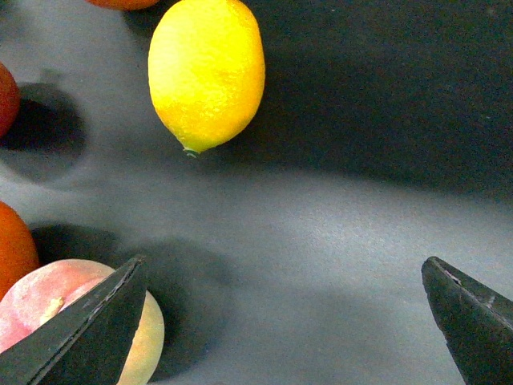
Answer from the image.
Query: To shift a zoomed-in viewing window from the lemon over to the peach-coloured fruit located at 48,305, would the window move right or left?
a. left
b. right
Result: a
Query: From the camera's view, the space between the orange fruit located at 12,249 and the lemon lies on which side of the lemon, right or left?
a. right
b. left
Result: b
